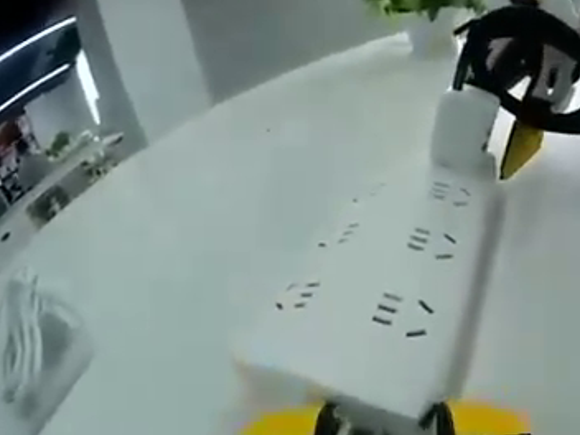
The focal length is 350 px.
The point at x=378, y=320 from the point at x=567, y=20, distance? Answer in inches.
around 9.6 in

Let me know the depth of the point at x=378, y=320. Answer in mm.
around 134 mm

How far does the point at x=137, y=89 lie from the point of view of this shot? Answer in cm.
around 238.8 cm

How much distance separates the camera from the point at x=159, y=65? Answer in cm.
around 246.5 cm

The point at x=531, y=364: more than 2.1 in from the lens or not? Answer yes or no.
yes

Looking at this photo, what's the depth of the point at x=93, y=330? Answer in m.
around 0.255 m

